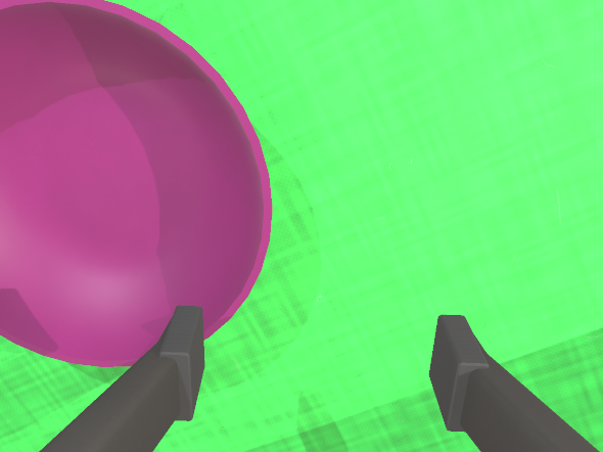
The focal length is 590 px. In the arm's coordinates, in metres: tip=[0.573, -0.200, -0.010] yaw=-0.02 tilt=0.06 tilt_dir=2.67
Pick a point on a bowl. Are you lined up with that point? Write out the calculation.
Bowl: at (96, 180)
Spot straight below the gripper: (321, 243)
Offset right in the image ≈ -0.094 m
Offset up in the image ≈ 0.024 m
Image right, in the arm's axes = (cos(yaw), sin(yaw)) = (cos(-0.02), sin(-0.02)) = (1.000, -0.020)
Image up, in the arm's axes = (-sin(yaw), cos(yaw)) = (0.020, 1.000)
Move = offset right * image right + offset up * image up = -0.094 * (1.000, -0.020) + 0.024 * (0.020, 1.000) = (-0.094, 0.026) m
Target = tip + move = (0.573, -0.200) + (-0.094, 0.026) = (0.479, -0.174) m
Distance to move = sqrt((-0.094)^2 + 0.026^2) = 0.098 m
Lined up (within 0.02 m)? 0.098 >= 0.02, so no
